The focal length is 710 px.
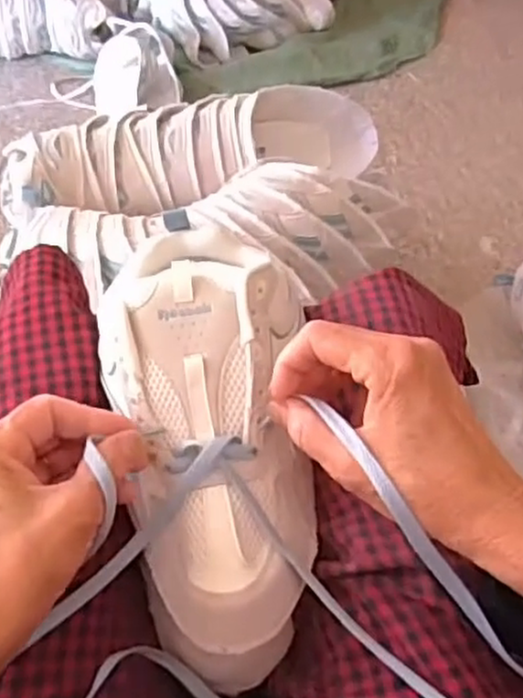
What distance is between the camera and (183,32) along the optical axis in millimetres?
1407

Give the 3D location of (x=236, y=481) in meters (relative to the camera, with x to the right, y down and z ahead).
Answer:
(-0.014, 0.070, 0.390)

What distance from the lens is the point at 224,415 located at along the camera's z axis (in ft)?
1.307

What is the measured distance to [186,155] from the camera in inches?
33.94

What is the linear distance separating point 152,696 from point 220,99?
2.333 ft

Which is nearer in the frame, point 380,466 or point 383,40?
point 380,466

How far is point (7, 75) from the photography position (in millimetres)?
1451

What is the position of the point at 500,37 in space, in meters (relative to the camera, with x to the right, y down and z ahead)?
(0.518, -0.674, 1.533)

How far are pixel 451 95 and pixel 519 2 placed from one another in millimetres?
468

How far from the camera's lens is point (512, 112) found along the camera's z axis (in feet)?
4.427

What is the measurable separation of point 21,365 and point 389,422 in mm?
228

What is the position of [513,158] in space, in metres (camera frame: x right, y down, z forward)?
(0.444, -0.337, 1.268)

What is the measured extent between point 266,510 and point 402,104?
1153mm

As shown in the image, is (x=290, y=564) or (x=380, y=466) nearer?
(x=380, y=466)

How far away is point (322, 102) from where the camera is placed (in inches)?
37.04

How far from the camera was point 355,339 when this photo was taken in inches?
13.78

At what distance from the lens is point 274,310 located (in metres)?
0.428

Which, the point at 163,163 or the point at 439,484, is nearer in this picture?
the point at 439,484

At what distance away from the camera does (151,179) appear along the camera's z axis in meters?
0.870

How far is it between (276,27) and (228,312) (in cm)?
121.5

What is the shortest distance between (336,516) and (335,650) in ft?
0.223

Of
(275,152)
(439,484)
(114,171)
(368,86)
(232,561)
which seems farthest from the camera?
(368,86)

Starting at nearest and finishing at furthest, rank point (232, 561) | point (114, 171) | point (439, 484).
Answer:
point (439, 484) → point (232, 561) → point (114, 171)
